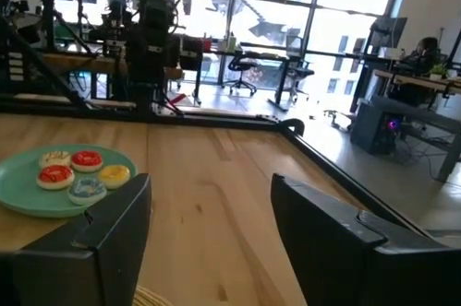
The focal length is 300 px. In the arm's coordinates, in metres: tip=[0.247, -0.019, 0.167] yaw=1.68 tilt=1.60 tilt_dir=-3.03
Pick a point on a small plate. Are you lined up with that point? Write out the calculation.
Small plate: pixel (16, 191)
Where the gripper would land, going straight down: below the image
Gap right in the image ≈ -0.227 m
Gap up in the image ≈ 0.256 m
Image right, in the arm's axes = (cos(yaw), sin(yaw)) = (cos(1.68), sin(1.68)) = (-0.109, 0.994)
Image up, in the arm's axes = (-sin(yaw), cos(yaw)) = (-0.994, -0.109)
Move = gap right × image right + gap up × image up = -0.227 × (-0.109, 0.994) + 0.256 × (-0.994, -0.109) = (-0.230, -0.254) m
Goal = tip + move = (0.247, -0.019) + (-0.230, -0.254) = (0.017, -0.273) m
Distance to move = √((-0.230)² + (-0.254)²) = 0.343 m
Lined up (within 0.02 m)? 0.343 ≥ 0.02, so no
